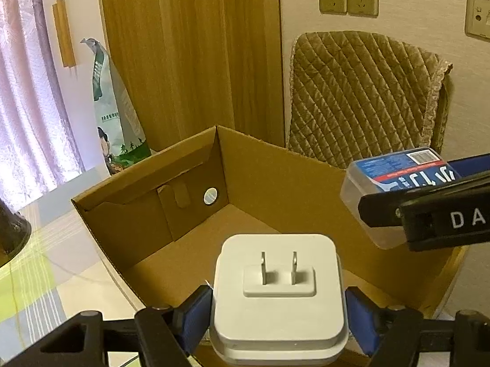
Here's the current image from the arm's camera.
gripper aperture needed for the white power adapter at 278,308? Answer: 2.1 inches.
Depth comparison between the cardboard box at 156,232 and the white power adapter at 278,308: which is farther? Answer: The cardboard box.
